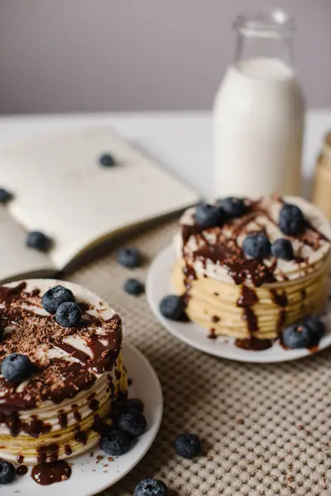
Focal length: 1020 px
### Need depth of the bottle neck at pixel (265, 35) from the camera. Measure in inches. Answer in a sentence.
The distance from the camera to the bottle neck at pixel (265, 35) is 34.3 inches.

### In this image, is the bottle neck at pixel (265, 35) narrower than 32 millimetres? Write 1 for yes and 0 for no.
0

